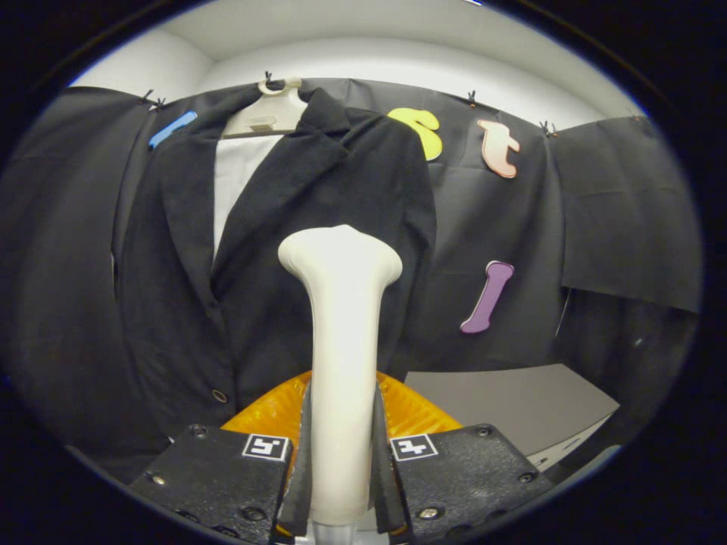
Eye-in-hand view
- distant one of the hanging black jacket at x=254, y=272, the garment steamer at x=341, y=363: The hanging black jacket.
- distant one of the surface at x=538, y=322, the surface at x=440, y=400: The surface at x=538, y=322.
- distant one of the surface at x=530, y=221, the surface at x=369, y=115: The surface at x=530, y=221.
- distant one of the surface at x=230, y=324, the surface at x=340, y=390: The surface at x=230, y=324.
